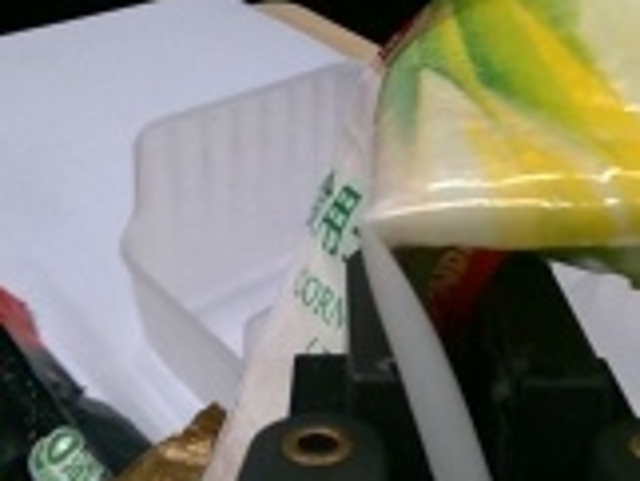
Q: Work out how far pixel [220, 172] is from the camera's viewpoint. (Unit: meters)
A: Roughly 0.358 m.
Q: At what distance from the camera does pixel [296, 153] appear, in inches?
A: Close to 15.0 in.
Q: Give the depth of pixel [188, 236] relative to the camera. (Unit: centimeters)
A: Roughly 36.0 cm.
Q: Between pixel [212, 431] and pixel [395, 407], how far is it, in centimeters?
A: That's roughly 21.2 cm.
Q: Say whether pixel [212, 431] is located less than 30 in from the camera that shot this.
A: Yes.
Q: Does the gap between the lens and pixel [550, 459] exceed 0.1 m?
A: No.
